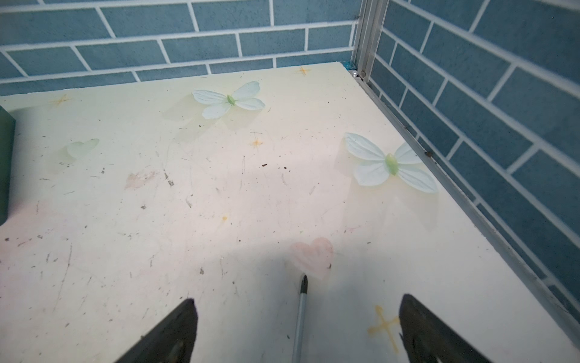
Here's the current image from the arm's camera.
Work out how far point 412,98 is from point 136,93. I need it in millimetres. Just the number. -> 448
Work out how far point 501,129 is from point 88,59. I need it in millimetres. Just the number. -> 586
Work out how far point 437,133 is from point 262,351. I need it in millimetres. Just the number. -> 333
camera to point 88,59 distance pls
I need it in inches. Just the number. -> 13
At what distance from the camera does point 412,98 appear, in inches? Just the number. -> 13
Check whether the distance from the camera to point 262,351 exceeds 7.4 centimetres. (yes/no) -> yes
